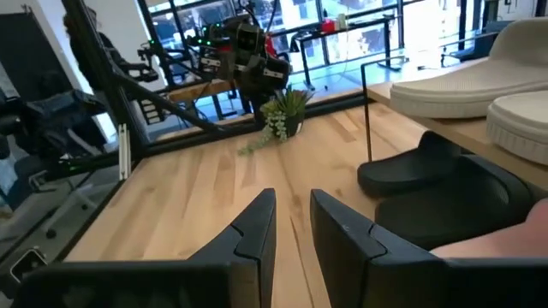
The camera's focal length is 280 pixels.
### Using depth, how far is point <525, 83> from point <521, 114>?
9 cm.

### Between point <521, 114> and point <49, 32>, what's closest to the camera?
Point <521, 114>.

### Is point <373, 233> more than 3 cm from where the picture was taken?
Yes.

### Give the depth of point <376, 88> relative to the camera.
39 cm.

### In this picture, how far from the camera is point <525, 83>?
22 cm.

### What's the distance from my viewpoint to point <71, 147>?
78 cm.

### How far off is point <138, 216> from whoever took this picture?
50 cm.

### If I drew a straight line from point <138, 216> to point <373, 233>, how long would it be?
52 cm.

